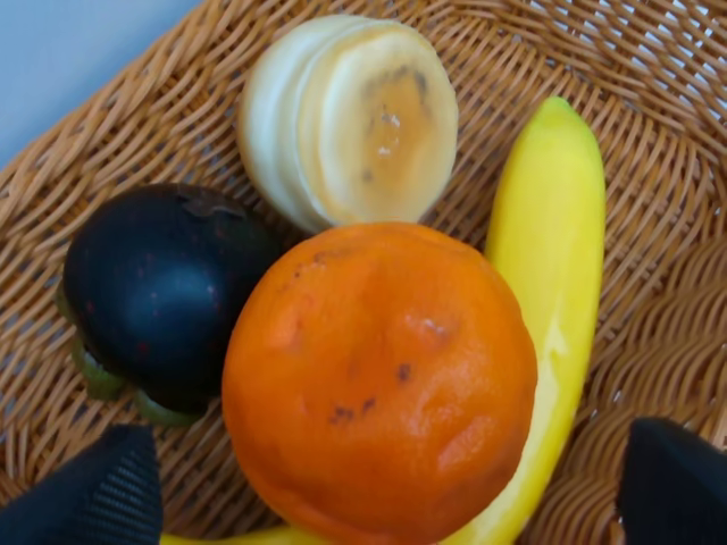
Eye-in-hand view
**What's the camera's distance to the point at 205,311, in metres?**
0.166

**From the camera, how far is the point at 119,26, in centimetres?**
20.7

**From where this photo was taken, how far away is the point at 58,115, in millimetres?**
207

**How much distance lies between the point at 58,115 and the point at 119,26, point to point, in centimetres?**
3.2

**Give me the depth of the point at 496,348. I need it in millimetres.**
139

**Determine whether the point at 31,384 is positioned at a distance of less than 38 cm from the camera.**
yes

